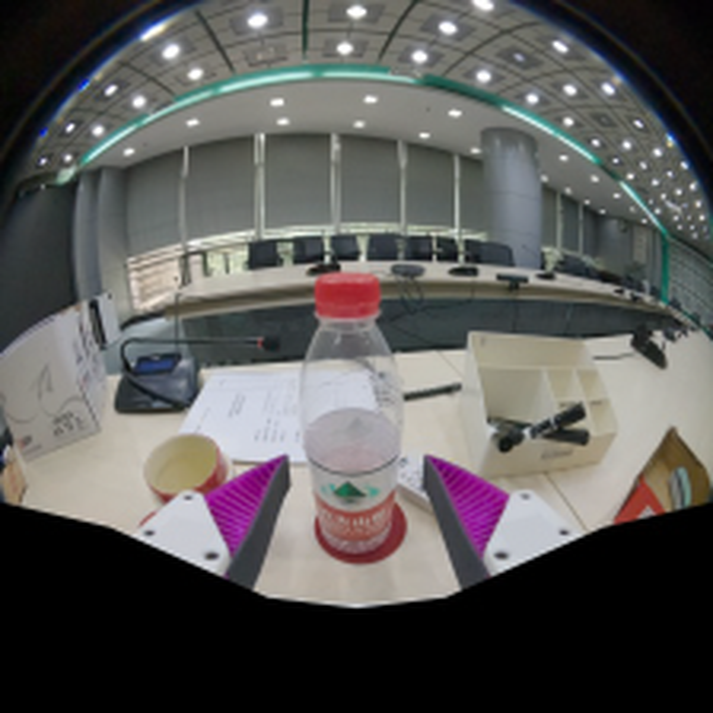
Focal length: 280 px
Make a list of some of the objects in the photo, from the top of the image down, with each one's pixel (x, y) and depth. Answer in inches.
black office chair: [342, 246], 177.0 in
black office chair: [418, 246], 192.4 in
black office chair: [383, 246], 179.3 in
black office chair: [310, 249], 166.3 in
black office chair: [447, 249], 202.7 in
black office chair: [262, 253], 157.4 in
black office chair: [485, 253], 114.0 in
black office chair: [568, 265], 108.1 in
beige storage box: [507, 377], 12.8 in
clear plastic water bottle: [351, 399], 5.4 in
white paper sheet: [253, 415], 15.0 in
red paper cup: [183, 463], 7.3 in
red round coaster: [399, 526], 9.0 in

